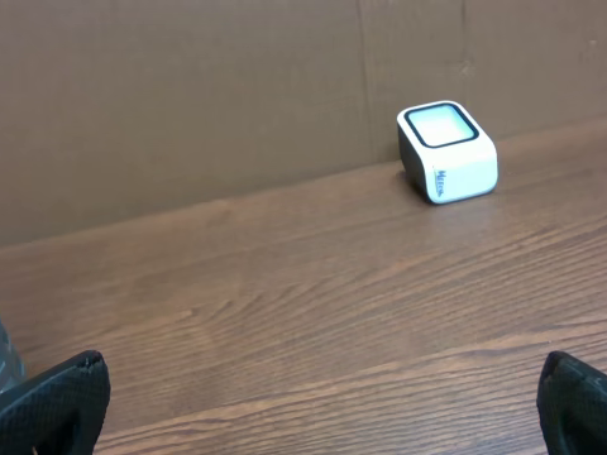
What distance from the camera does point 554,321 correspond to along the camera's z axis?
0.303 m

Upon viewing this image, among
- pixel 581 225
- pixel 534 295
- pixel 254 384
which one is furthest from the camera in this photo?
pixel 581 225

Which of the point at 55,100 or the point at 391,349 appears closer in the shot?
the point at 391,349

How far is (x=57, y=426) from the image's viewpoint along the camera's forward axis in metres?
0.080

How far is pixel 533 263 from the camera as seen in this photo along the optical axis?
0.365 meters

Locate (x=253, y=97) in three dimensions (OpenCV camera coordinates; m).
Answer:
(-0.068, -0.178, 0.568)

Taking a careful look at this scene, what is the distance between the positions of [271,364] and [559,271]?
26.0cm

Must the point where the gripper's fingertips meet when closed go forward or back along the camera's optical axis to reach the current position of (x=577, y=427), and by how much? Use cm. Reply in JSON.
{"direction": "back", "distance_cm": 2.2}

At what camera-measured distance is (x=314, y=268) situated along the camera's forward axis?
1.385 feet

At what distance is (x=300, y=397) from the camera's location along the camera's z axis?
29.0 centimetres

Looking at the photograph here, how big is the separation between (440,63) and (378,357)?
1.449ft

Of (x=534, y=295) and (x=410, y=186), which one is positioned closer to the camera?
(x=534, y=295)

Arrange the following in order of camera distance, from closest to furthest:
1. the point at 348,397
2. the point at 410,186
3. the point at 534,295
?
the point at 348,397, the point at 534,295, the point at 410,186

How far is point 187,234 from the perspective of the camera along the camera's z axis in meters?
0.539

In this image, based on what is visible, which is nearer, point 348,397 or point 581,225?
point 348,397

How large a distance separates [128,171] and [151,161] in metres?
0.037

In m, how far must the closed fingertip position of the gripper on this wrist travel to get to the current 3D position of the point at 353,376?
0.217

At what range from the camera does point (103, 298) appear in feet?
1.461

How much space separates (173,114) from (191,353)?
0.351 metres

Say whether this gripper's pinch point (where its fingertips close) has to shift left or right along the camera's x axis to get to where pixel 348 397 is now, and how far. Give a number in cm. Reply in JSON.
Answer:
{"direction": "right", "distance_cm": 2.9}

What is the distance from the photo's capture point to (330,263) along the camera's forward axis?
1.390 ft

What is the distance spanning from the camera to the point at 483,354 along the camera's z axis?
29.1 centimetres

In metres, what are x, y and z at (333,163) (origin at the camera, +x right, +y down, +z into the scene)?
(0.045, -0.096, 0.621)

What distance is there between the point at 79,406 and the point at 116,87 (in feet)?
1.796

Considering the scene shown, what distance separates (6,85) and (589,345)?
68.6 cm

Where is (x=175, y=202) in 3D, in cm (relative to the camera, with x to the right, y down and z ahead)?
(-19.3, -3.7, 62.5)

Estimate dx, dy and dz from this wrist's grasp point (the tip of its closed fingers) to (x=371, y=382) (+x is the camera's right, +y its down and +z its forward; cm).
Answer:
(4.6, 7.6, 19.4)
